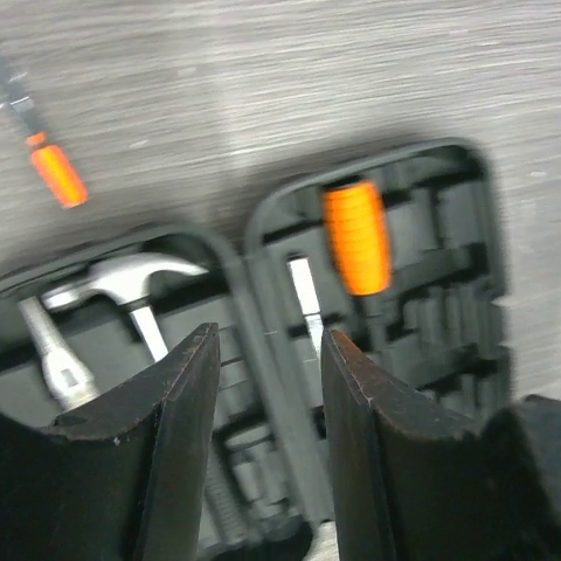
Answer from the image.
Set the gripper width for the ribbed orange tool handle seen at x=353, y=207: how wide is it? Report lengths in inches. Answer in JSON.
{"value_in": 1.2}
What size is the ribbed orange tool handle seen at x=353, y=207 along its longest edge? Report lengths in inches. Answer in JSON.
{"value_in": 2.5}
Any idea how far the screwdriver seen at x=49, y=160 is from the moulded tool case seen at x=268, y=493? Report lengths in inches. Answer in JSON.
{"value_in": 9.3}
